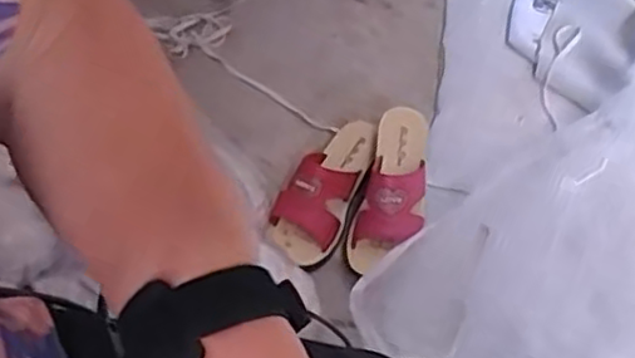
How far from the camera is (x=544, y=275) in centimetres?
82.3

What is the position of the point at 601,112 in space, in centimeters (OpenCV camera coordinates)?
(38.1, -8.9, 102.3)

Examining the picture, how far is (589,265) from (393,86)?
16.82 inches

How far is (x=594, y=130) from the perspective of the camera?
1021mm

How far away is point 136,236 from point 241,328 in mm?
55

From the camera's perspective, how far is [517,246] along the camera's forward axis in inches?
34.92

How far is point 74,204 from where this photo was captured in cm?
30.6

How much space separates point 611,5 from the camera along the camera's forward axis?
116.6 centimetres

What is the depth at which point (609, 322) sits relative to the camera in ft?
2.44

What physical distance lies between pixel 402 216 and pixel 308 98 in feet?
0.93

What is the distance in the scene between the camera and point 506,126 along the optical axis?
105.3cm

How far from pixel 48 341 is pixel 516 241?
618 millimetres

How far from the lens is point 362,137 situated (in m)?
1.04

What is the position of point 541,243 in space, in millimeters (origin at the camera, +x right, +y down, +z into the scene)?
(255, 73, 870)

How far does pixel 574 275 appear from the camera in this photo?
2.631ft

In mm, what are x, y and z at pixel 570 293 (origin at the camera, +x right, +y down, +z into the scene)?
(260, 117, 785)

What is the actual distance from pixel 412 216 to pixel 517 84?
316 millimetres
